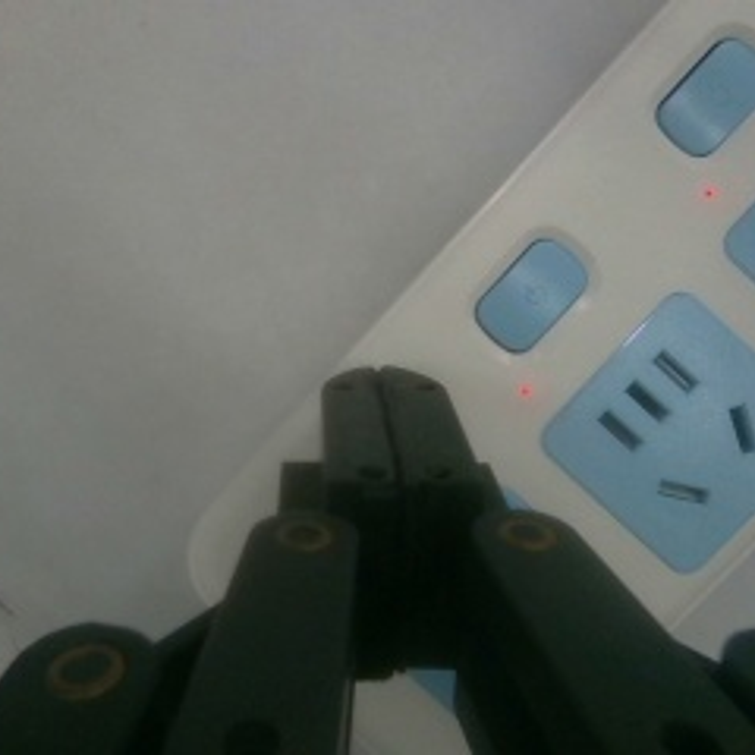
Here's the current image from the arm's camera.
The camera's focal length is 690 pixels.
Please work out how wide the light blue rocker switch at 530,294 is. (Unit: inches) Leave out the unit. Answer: 0.4
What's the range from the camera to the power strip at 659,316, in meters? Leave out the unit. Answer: 0.108
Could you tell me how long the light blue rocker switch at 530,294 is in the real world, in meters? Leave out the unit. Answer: 0.018
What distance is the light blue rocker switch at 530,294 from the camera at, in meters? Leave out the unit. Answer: 0.109
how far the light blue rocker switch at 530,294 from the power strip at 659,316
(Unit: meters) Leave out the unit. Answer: 0.021
